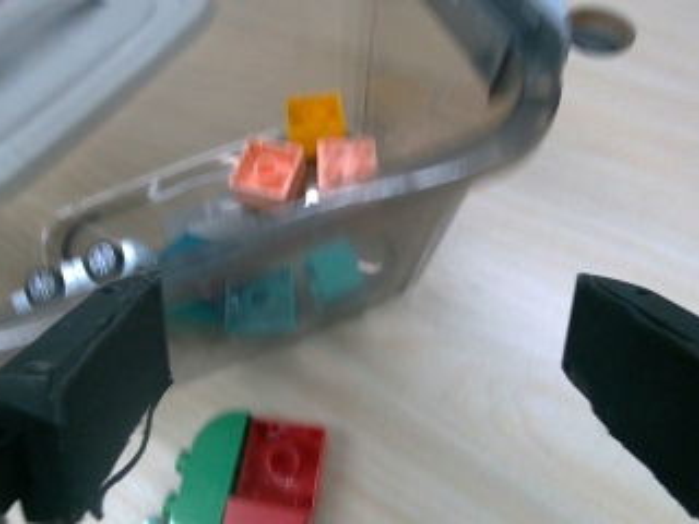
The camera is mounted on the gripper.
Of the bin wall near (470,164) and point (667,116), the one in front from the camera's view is the bin wall near (470,164).
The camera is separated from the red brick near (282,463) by 19.3 cm.
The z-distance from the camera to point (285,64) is 32.1 cm.
